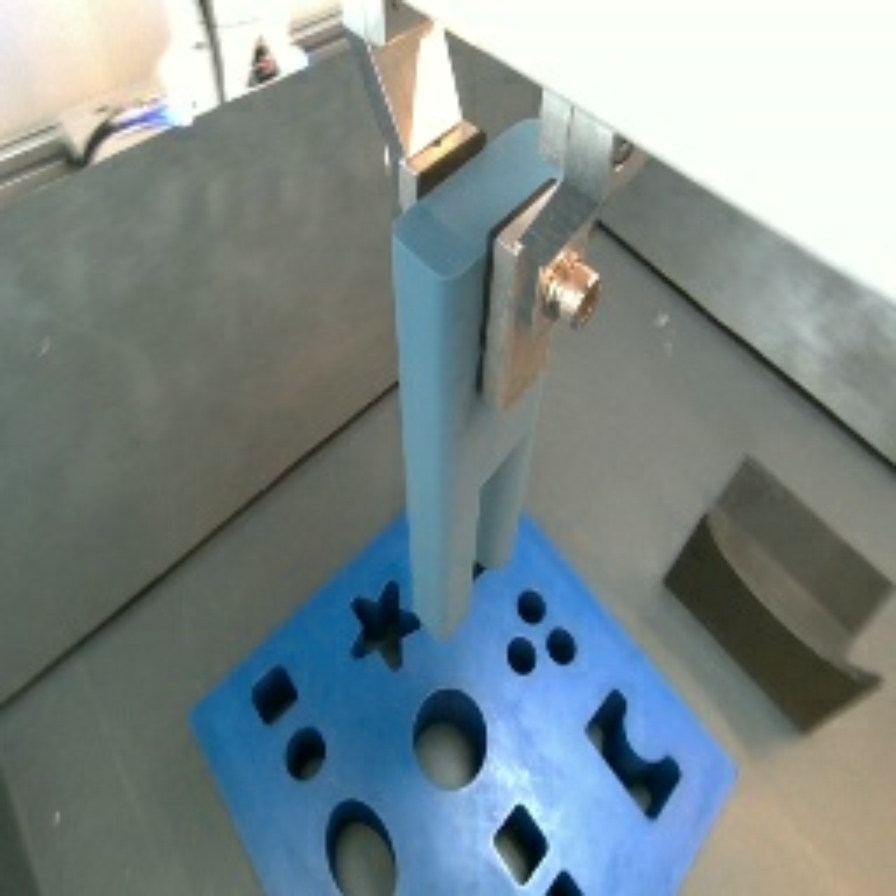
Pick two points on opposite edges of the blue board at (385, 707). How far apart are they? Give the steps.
Actual size ≈ 29.2 cm
Endpoints: (197, 707), (684, 707)
Size in the image = 684 - 197 = 487 px
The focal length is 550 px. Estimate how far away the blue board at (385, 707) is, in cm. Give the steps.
Depth = focal length × actual size / size in the image = 550 × 29.2 / 487 = 33.0 cm
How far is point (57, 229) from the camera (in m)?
0.356
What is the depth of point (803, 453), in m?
0.493
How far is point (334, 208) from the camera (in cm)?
45.8
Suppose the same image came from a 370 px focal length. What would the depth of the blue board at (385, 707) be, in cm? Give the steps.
Depth = focal length × actual size / size in the image = 370 × 29.2 / 487 = 22.2 cm
